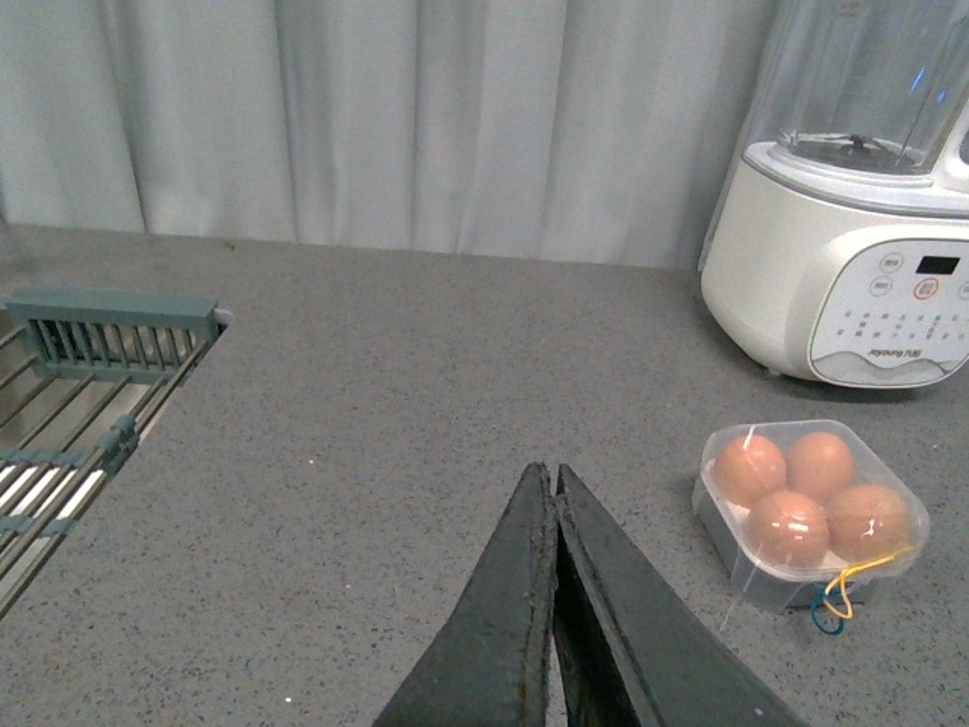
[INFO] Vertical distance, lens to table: 28.6 cm
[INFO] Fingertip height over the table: 21.6 cm
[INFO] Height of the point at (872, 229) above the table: 15.3 cm
